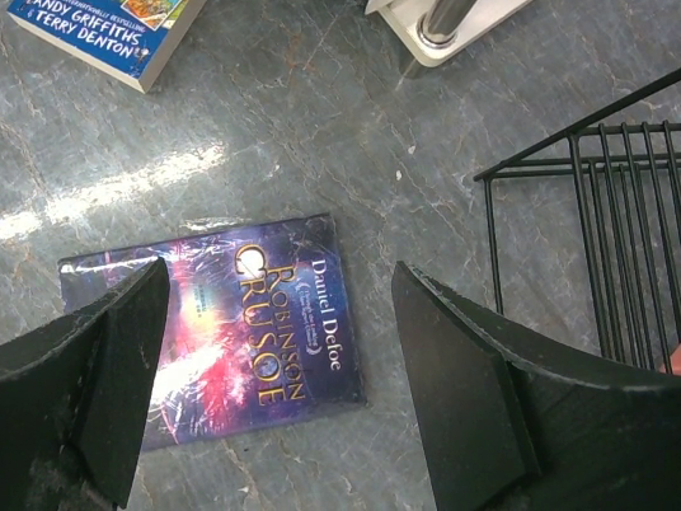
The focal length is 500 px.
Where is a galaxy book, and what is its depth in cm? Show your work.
Location: (253, 322)
Opposite edges: (192, 235), (232, 433)
Size in pixels = √((232 - 192)² + (433 - 235)²) = 202 px
Real size ≈ 15.2 cm
Depth = focal length × real size / size in pixels = 500 × 15.2 / 202 = 37.6 cm
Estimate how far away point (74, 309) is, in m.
0.38
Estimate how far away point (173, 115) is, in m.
0.42
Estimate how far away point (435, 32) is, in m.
0.36
